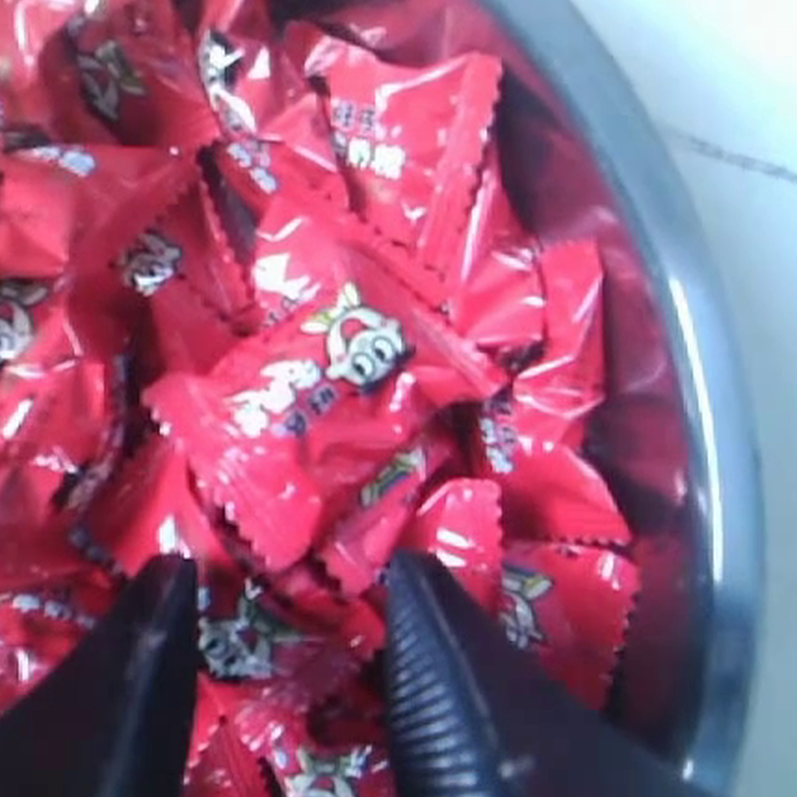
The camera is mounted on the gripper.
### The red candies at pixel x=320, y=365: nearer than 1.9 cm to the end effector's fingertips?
no

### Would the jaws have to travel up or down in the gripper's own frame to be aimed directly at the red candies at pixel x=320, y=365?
up

